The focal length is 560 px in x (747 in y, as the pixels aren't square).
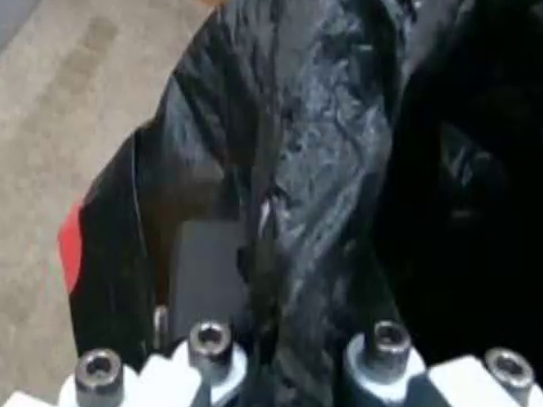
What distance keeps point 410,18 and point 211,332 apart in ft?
0.20

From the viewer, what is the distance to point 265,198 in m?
0.10

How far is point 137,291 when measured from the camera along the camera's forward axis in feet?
0.46

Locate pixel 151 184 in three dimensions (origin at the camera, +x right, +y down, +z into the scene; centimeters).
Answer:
(-3.1, -0.4, 14.1)

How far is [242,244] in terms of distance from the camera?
114mm

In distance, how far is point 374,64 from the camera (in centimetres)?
11.3

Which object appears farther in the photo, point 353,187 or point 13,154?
point 13,154

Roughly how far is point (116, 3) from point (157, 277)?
0.88 m

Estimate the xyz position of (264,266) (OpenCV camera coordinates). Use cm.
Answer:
(-0.1, 0.8, 10.1)

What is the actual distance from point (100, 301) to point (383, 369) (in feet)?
0.28

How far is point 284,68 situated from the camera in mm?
112

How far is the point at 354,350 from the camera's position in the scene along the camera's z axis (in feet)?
0.33

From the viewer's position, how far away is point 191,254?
0.371ft

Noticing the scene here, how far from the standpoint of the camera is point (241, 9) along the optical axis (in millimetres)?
136

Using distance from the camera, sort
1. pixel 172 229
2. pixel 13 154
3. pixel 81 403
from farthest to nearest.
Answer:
pixel 13 154 → pixel 172 229 → pixel 81 403

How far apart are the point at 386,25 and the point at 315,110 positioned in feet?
0.06

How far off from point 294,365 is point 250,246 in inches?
0.80

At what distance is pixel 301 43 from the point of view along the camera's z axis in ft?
0.37

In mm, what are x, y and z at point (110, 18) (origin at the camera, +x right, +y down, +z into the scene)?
(-264, -228, 900)

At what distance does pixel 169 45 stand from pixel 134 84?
13.6 cm

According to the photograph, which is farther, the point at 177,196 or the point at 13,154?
the point at 13,154

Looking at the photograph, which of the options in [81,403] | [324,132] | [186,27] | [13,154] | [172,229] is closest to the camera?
[81,403]
